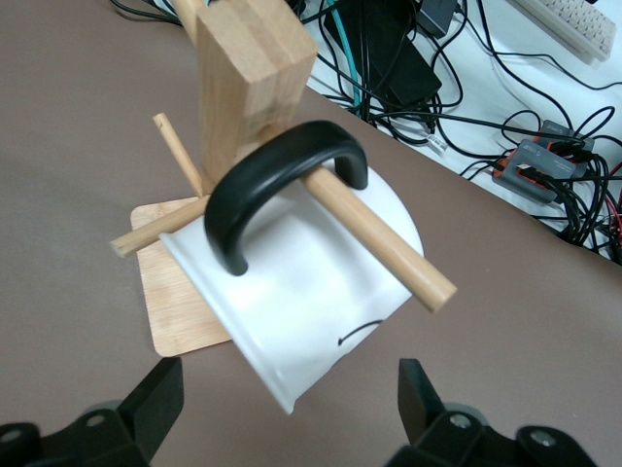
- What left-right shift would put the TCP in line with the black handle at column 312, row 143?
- 10 mm to the right
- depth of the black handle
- roughly 112 mm
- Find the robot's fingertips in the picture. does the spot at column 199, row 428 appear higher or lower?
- lower
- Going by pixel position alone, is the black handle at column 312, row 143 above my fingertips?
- yes
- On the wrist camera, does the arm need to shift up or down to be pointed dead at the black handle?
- up
